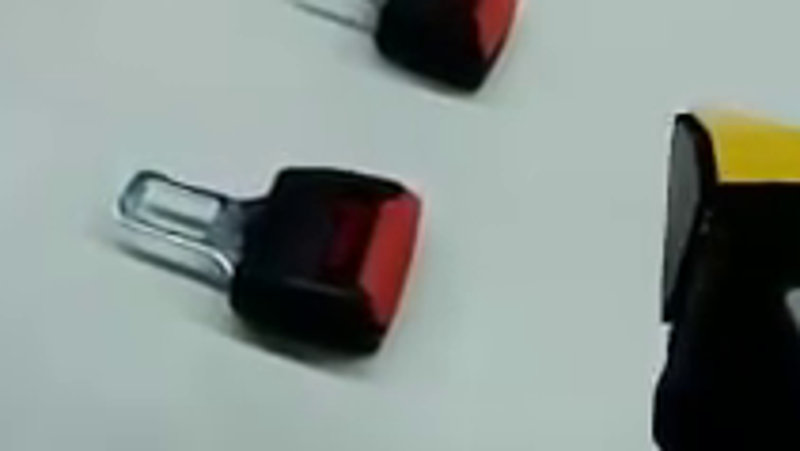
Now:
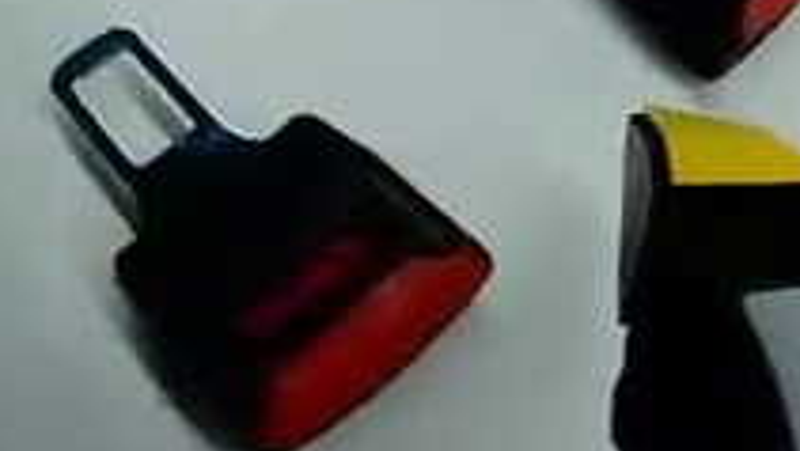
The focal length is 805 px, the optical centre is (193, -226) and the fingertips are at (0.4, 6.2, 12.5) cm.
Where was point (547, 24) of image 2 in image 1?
[366, 89]
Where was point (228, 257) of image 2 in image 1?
[282, 260]
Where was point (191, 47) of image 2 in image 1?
[183, 165]
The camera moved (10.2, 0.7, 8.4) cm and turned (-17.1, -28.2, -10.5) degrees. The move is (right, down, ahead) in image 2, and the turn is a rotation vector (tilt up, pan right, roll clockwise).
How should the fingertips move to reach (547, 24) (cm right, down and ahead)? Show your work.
Same point in image 1: (366, 89)
Lens distortion: too large to triangulate
Estimated depth ~ 15.9 cm
Right of the camera ~ 7.8 cm
Down from the camera ~ 5.5 cm
From the fingertips = (right, down, depth) - fingertips = (7.8, 5.5, 15.9) - (0.4, 6.2, 12.5) = (7.4, -0.7, 3.4) cm
Between the fingers? no
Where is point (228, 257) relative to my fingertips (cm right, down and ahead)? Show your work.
Same point in image 1: (282, 260)
Lens distortion: large, but it mostly cancels out here
With the camera's turn undone = (282, 260) rotated by (17.1, 28.2, 10.5) degrees = (620, 66)
Parallax in x = 620 - 228 = 392 px
Pixels from centre = 620 - 193 = 427 px
Depth = (focal length * move right - pixels from centre * move ahead) / parallax = (805 * 10.2 - 427 * 8.4) / 392 = (8211 - 3586.8) / 392 = 4624.2 / 392 = 11.8 cm
Right of the camera ~ 0.6 cm
Down from the camera ~ 8.1 cm
From the fingertips = (right, down, depth) - fingertips = (0.6, 8.1, 11.8) - (0.4, 6.2, 12.5) = (0.2, 1.9, -0.7) cm
Between the fingers? no
